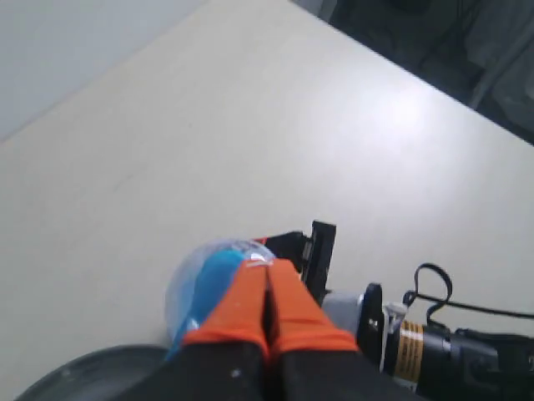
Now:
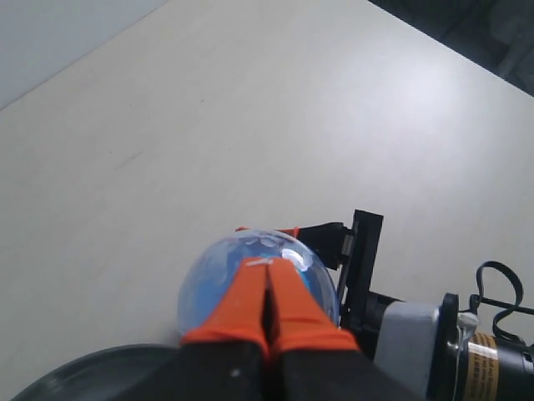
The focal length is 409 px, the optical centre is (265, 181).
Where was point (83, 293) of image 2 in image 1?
[83, 300]
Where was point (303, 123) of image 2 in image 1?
[281, 146]
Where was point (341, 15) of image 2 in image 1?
[316, 49]
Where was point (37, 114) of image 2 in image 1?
[42, 141]
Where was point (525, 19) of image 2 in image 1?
[497, 45]
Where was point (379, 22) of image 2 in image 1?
[350, 54]
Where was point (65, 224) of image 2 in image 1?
[66, 239]
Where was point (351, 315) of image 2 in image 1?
hidden
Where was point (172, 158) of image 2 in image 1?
[162, 179]
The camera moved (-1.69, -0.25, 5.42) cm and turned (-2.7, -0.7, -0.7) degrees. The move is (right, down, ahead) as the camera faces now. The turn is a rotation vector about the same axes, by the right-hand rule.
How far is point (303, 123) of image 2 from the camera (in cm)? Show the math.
Same point in image 1: (281, 146)
Lens distortion: small
With the camera's turn undone = (281, 146) rotated by (2.7, 0.7, 0.7) degrees = (287, 127)
Shift in x = 287 - 303 = -16 px
Pixels from centre = 287 - 265 = 22 px
Depth = (focal length * move right - pixels from centre * move ahead) / shift = (409 * (-1.69) - 22 * 5.42) / (-16) = (-691.21 - 119.24) / (-16) = -810.45 / (-16) = 50.7 cm
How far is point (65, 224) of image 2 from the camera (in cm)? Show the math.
Same point in image 1: (66, 239)
Lens distortion: small
With the camera's turn undone = (66, 239) rotated by (2.7, 0.7, 0.7) degrees = (73, 217)
Shift in x = 73 - 65 = 8 px, too small to triangulate
Depth by eye ~ 40.3 cm
